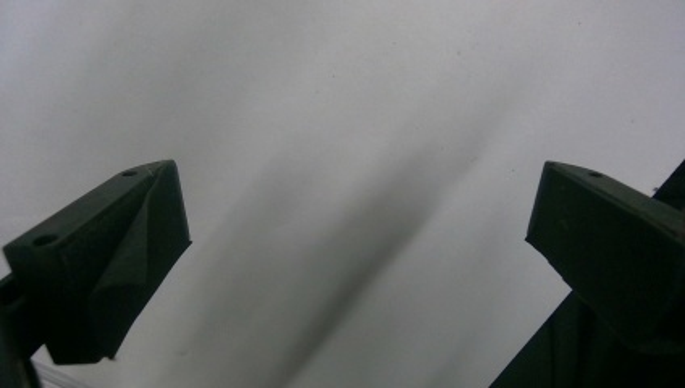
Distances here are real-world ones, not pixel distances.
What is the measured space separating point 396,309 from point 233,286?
64mm

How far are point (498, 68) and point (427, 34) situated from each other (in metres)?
0.029

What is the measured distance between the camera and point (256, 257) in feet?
0.424

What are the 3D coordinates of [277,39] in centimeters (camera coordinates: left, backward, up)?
(2.1, -11.7, 5.2)

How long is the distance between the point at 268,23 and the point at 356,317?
112mm

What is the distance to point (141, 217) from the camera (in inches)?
2.73

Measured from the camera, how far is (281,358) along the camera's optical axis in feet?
0.451

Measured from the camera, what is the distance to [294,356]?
13.8cm

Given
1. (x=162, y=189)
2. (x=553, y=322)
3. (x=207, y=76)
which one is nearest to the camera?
(x=162, y=189)

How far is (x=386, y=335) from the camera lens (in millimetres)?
140

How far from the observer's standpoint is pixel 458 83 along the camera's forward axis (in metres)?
0.126

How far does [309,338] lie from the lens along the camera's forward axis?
5.40 inches

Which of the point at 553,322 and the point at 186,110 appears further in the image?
the point at 553,322

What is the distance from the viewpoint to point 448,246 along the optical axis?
0.136 metres

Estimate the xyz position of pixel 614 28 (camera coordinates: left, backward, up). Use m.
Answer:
(-0.101, -0.128, 0.061)

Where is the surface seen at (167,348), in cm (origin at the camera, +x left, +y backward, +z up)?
(6.6, -13.2, -5.9)

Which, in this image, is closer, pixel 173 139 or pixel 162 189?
pixel 162 189

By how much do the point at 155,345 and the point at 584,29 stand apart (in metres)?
0.198

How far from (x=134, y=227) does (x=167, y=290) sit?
7.1 cm

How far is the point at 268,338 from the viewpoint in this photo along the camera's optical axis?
13.5 cm

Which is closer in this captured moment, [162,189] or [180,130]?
[162,189]

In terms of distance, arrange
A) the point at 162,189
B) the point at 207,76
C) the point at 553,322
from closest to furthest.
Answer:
the point at 162,189 → the point at 207,76 → the point at 553,322

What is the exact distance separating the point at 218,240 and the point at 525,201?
0.387 ft
